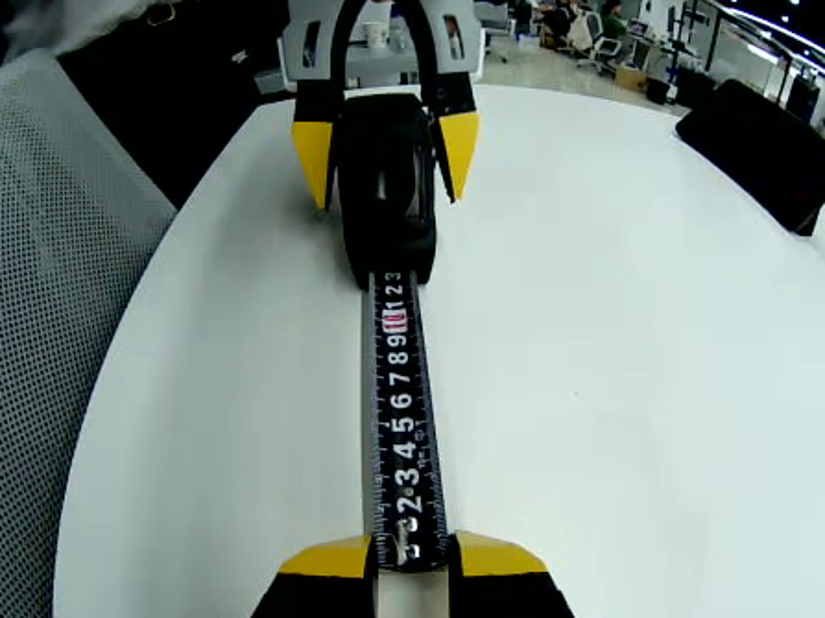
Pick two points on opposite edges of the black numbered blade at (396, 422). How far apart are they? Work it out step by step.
Actual size: about 2.2 cm
Opposite edges: (372, 424), (432, 420)
Size in pixels = sqrt((432 - 372)^2 + (424 - 420)^2) = 60 px
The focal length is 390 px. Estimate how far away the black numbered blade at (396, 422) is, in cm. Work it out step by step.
Distance from the camera = focal length * actual size / size in pixels = 390 * 2.2 / 60 = 14.3 cm
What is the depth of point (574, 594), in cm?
10.8
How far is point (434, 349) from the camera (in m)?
0.173
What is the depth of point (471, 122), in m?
0.167
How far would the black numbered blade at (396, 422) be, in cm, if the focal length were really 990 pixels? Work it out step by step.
Distance from the camera = focal length * actual size / size in pixels = 990 * 2.2 / 60 = 36.3 cm
